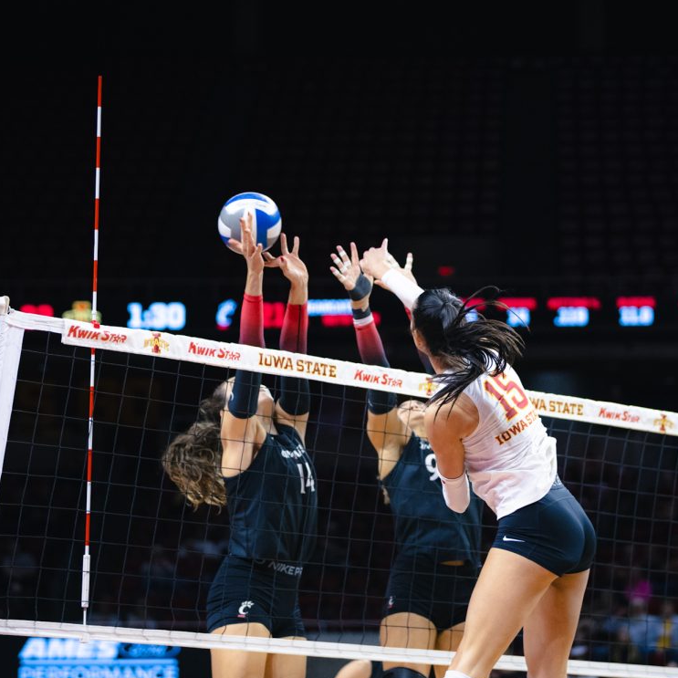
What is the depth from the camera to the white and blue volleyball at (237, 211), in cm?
602.7
